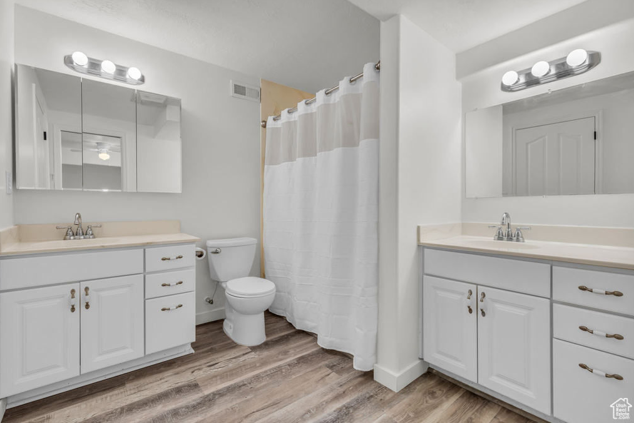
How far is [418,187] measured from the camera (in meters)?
1.81

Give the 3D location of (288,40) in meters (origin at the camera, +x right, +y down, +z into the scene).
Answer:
(-0.22, -1.31, 2.25)

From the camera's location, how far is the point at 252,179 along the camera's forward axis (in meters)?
2.90

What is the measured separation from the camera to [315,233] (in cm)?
227

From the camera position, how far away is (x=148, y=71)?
7.61ft

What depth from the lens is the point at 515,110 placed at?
1.96m

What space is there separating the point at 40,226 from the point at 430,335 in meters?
2.58

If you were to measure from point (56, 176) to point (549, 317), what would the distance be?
9.64 feet

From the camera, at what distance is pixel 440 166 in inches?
79.2

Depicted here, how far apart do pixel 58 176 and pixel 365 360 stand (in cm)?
233

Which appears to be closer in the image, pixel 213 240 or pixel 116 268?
pixel 116 268

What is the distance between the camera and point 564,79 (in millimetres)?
1761

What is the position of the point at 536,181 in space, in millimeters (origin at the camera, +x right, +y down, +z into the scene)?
(1404, -195, 1876)

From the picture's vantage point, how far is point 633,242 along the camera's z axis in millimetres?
1533

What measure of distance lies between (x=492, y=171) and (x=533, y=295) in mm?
983

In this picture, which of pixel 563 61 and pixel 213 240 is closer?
pixel 563 61

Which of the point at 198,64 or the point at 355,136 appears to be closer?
the point at 355,136

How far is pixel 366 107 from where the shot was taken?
188 cm

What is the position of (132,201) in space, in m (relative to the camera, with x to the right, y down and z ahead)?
(-1.42, -0.07, 2.25)

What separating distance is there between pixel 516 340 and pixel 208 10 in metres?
2.64

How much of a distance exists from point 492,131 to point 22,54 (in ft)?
10.3
